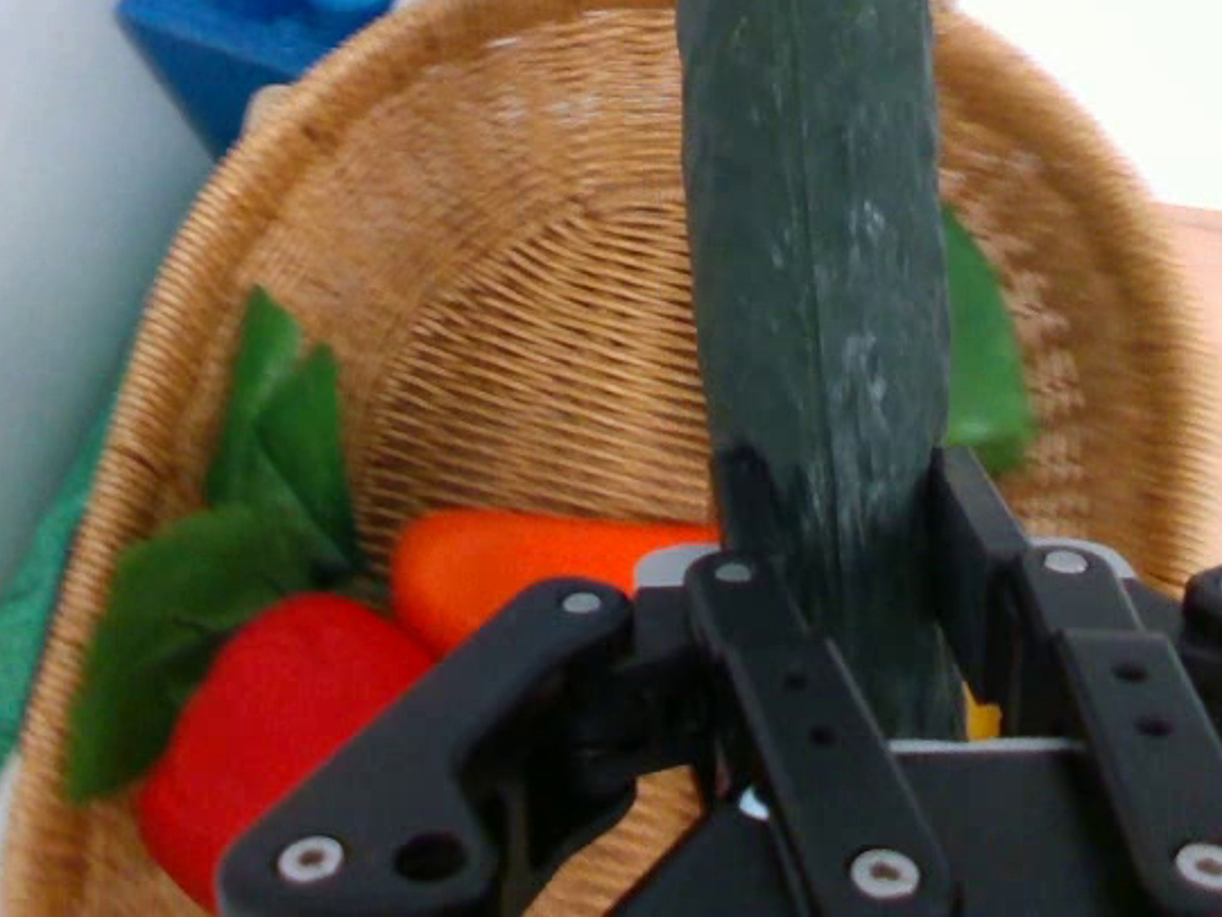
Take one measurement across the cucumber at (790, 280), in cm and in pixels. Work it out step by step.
Actual span ≈ 3.4 cm
Opposite edges: (695, 286), (946, 272)
Span in pixels = √((946 - 695)² + (286 - 272)²) = 251 px
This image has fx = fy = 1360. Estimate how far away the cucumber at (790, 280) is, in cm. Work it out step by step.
Depth = focal length · actual span / span in pixels = 1360 · 3.4 / 251 = 18.4 cm
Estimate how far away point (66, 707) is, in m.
0.31
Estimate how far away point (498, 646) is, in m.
0.14
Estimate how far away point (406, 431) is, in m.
0.39
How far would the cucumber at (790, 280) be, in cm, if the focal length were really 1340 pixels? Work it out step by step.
Depth = focal length · actual span / span in pixels = 1340 · 3.4 / 251 = 18.2 cm
